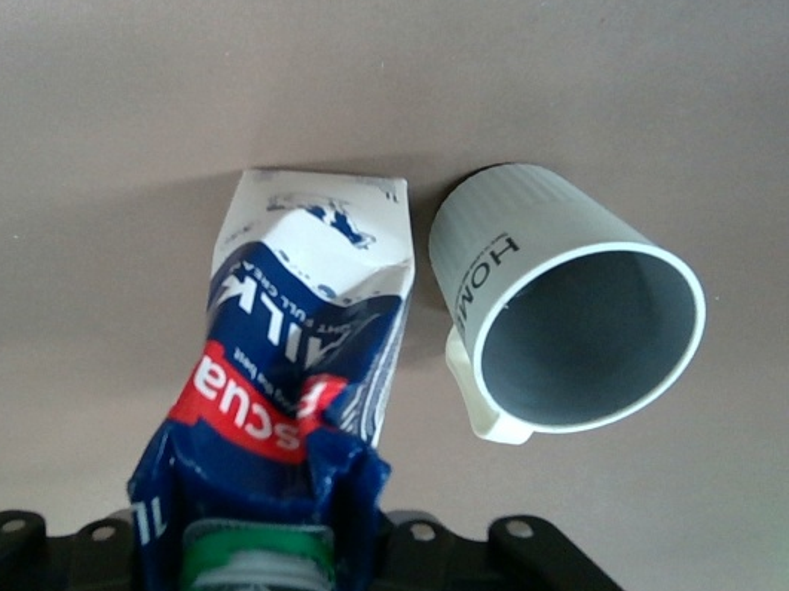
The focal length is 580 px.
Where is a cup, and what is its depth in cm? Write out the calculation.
Location: (578, 318)
Endpoints: (542, 168), (595, 427)
Size in pixels = sqrt((595 - 542)^2 + (427 - 168)^2) = 264 px
True size: about 11.0 cm
Distance = focal length * true size / size in pixels = 580 * 11.0 / 264 = 24.2 cm
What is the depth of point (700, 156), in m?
0.27
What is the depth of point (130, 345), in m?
0.31
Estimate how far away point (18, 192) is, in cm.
26.7
